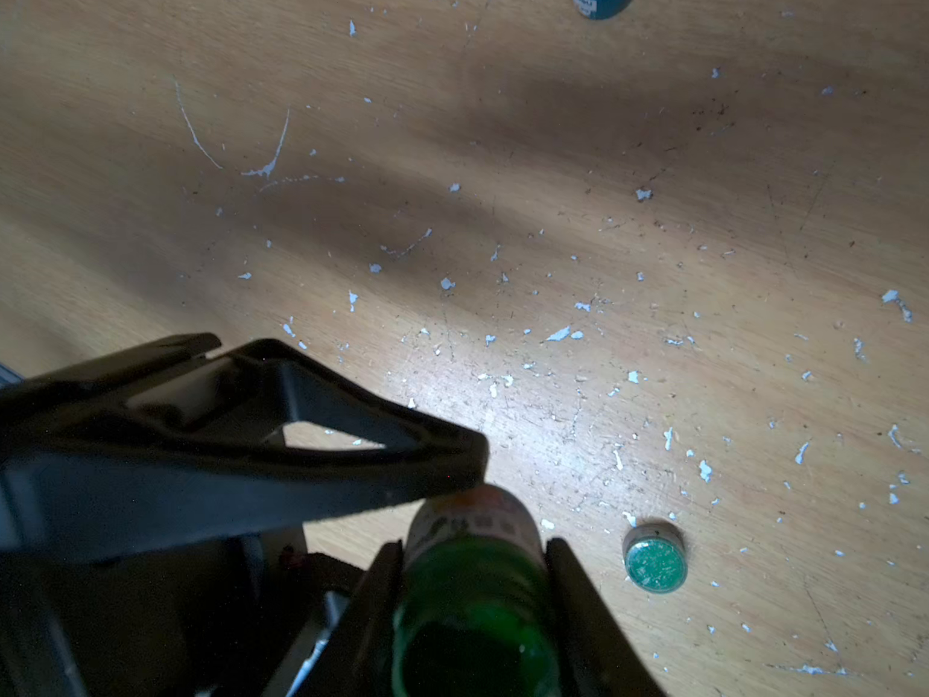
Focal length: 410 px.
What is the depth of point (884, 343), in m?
0.190
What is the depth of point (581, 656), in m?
0.066
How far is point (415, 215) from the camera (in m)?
0.247
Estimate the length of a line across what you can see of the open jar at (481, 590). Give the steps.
Real size ~ 2.9 cm
Endpoints: (400, 590), (549, 590)
Size in the image = 549 - 400 = 149 px
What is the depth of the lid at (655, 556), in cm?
21.8
